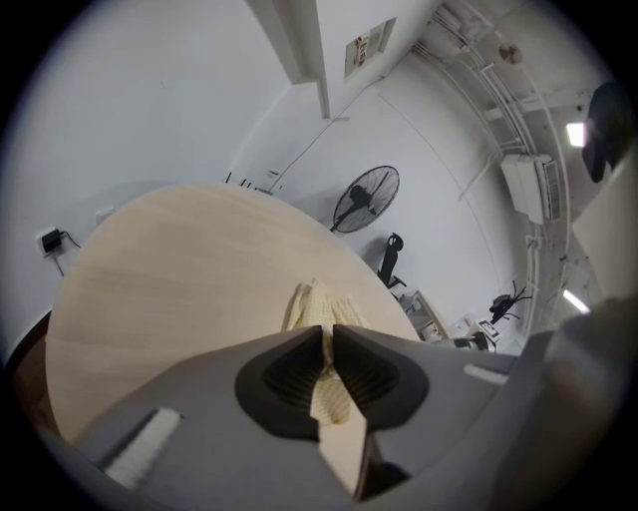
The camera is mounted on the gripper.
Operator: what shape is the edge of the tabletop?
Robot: rounded
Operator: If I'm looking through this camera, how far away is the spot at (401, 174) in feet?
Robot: About 4.9 ft.
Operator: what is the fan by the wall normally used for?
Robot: moving air to cool people down
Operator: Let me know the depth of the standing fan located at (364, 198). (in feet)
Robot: Somewhere near 4.2 ft.
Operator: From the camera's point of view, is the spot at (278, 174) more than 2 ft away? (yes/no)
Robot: Yes.
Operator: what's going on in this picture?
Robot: a gripper with dark fingers is holding something cream-colored over a light wooden tabletop in a white-walled room, seen through a fisheye lens.
